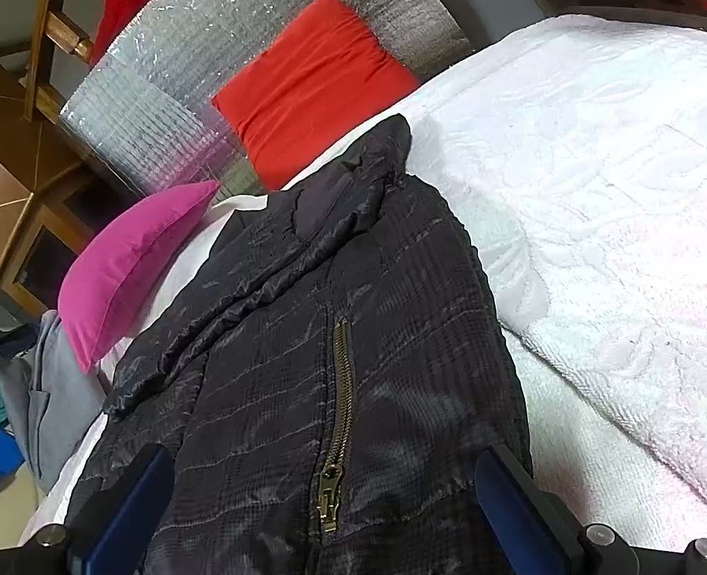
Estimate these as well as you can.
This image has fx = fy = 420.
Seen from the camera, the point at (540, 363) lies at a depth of 0.171 m.
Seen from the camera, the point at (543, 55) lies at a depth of 0.416 m.
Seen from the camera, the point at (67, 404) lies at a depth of 0.678 m.
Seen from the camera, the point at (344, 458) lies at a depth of 0.179 m.
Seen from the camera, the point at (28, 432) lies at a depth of 0.666 m.
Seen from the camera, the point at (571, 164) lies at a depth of 0.254 m.
